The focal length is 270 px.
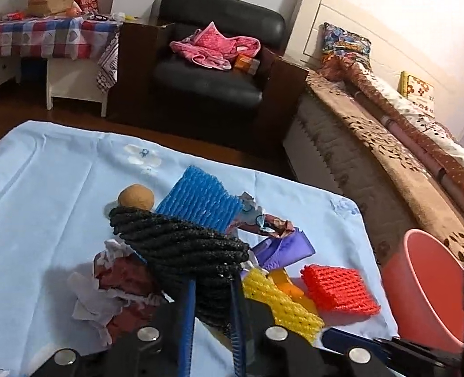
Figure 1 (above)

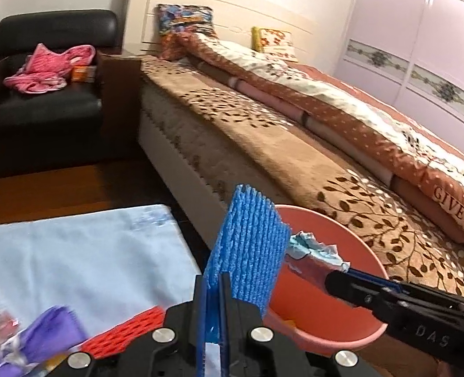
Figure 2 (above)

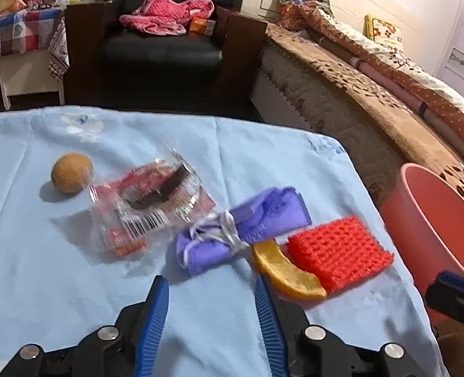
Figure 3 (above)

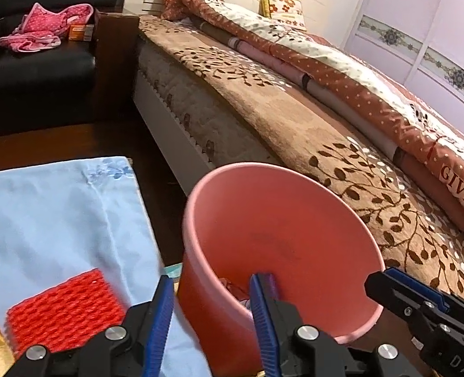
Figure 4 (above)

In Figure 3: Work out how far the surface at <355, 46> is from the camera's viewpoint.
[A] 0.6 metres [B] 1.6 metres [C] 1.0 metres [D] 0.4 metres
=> [C]
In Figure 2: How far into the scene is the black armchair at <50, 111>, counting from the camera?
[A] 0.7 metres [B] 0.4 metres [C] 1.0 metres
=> [C]
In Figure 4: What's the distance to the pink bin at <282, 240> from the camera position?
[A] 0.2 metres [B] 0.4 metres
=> [B]
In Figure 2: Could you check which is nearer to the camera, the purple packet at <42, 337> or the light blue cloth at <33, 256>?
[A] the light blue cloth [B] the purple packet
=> [B]
